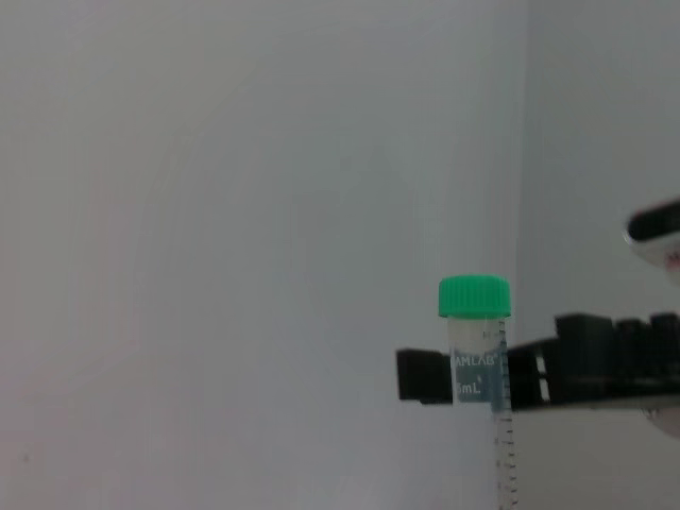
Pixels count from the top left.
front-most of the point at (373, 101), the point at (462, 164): the point at (373, 101)
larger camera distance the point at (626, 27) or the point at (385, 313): the point at (626, 27)
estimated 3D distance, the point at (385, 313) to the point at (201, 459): 233 mm
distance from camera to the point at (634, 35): 758 mm
